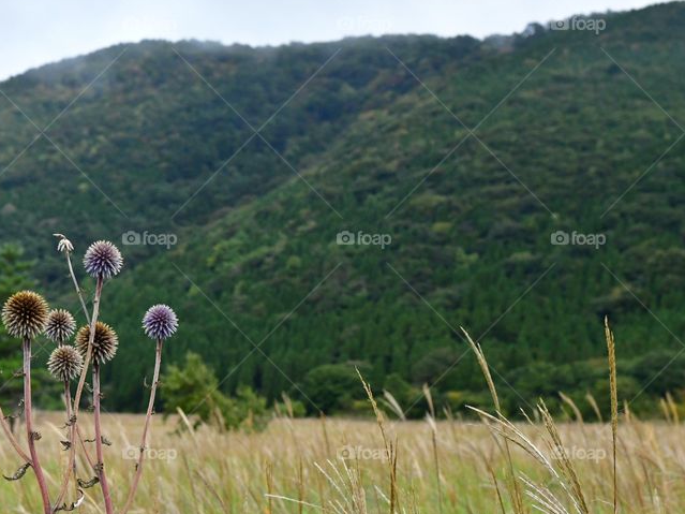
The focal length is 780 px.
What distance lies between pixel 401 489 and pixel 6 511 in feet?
12.6

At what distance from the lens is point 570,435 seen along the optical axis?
6.85 meters

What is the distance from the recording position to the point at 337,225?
215 feet

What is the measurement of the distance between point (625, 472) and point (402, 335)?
133 ft

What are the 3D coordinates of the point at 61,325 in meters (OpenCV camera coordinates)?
(-0.67, 0.16, 1.87)

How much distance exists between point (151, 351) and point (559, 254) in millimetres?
29284

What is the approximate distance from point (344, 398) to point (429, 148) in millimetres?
51051

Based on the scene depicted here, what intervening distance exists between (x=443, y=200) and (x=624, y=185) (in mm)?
14988

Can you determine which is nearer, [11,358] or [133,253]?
[11,358]

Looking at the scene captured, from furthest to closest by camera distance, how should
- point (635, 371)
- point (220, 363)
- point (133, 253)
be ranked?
1. point (133, 253)
2. point (220, 363)
3. point (635, 371)

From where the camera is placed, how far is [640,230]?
57.2 meters

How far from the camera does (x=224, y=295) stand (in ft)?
192

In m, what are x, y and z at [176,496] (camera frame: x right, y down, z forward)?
(-0.99, 1.42, 4.64)

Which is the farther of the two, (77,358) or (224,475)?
(224,475)

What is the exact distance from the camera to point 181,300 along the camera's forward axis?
5708 centimetres

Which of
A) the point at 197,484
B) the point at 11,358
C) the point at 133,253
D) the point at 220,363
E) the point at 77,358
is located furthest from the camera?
the point at 133,253

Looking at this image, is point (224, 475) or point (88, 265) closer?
point (88, 265)

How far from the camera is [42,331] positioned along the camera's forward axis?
5.75 feet

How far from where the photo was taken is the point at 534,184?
223 ft

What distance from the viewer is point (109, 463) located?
6.08 metres

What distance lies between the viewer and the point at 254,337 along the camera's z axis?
4719 centimetres

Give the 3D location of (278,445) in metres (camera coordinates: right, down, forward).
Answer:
(-0.51, 1.50, 6.22)

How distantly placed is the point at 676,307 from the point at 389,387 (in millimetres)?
20077
